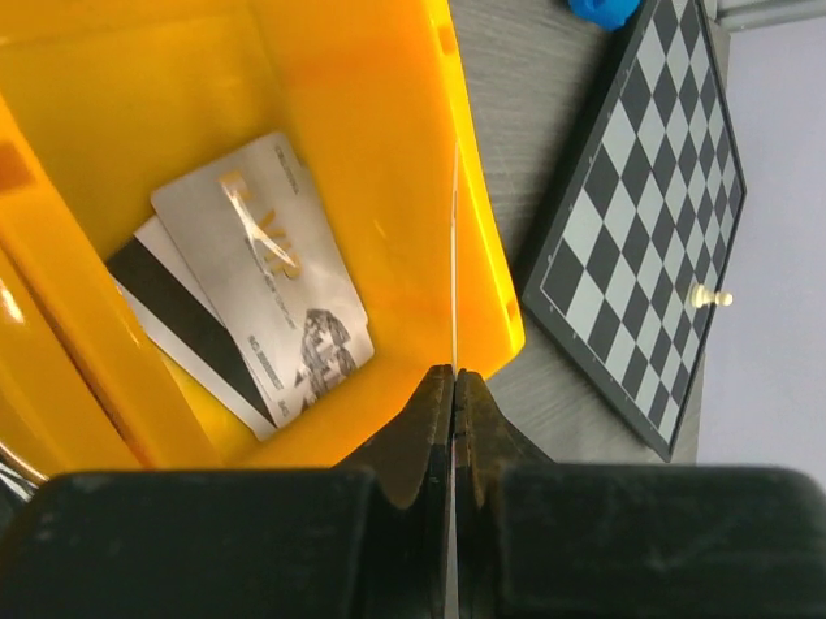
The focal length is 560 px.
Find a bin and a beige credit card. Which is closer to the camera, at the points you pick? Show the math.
Bin: pixel (82, 92), depth ≈ 15.1 cm
Beige credit card: pixel (239, 210), depth ≈ 18.8 cm
Compare the depths: 15.1 < 18.8
Answer: bin
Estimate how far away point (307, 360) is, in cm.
21.7
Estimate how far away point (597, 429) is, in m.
0.443
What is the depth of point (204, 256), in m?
0.181
